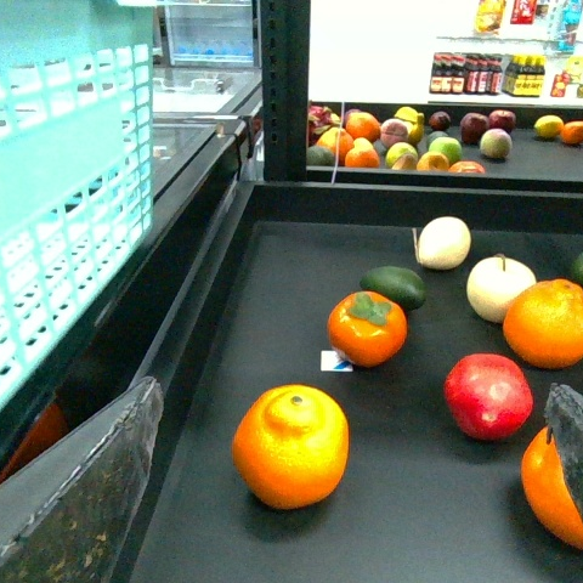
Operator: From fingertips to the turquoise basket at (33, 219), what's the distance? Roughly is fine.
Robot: approx. 24 centimetres
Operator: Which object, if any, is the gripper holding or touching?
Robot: Possibly an orange fruit at the right edge
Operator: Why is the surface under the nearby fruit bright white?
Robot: It isn't white; the surface under the nearby fruit is black.
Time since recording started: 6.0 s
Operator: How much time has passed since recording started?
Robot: 6.0 seconds have passed since recording started.
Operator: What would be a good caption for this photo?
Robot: A robot gripper reaches over a black display shelf scattered with colorful fruit in a store-like setting.
